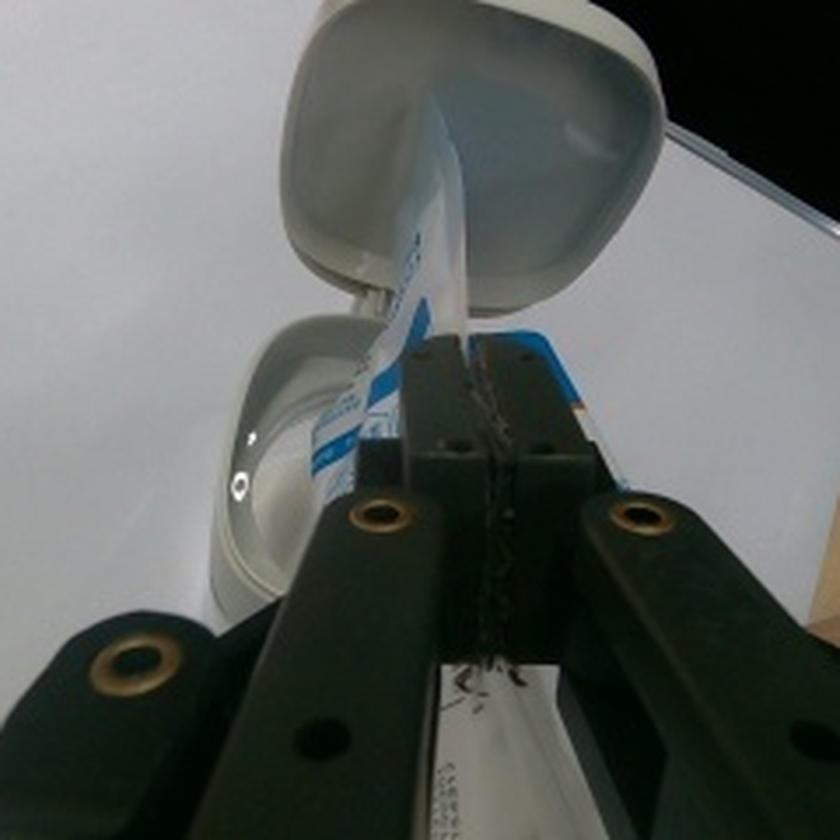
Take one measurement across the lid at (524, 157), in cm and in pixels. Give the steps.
True size ≈ 7.5 cm
Edge pixels: (285, 157), (656, 157)
Apparent size = 656 - 285 = 371 px
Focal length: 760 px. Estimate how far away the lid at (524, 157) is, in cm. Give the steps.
Distance from the camera = focal length * true size / apparent size = 760 * 7.5 / 371 = 15.4 cm
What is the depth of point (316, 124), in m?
0.151
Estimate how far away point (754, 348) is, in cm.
36.9
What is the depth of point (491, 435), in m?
0.094
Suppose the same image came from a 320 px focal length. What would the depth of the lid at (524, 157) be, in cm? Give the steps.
Distance from the camera = focal length * true size / apparent size = 320 * 7.5 / 371 = 6.5 cm
